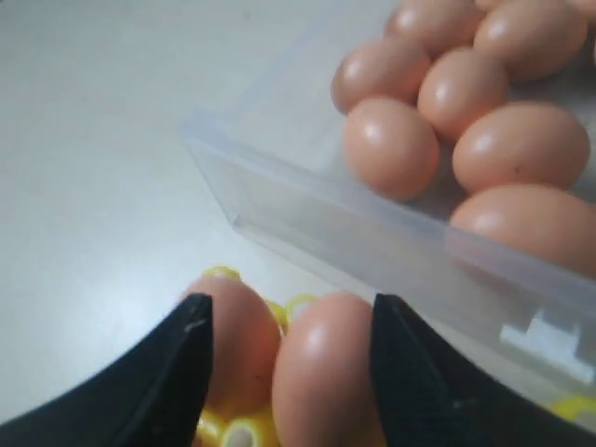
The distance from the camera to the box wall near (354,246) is 8.1 inches.
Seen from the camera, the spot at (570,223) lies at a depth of 6.5 inches.
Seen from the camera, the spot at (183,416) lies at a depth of 3.7 inches.
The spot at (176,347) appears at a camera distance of 3.4 inches.
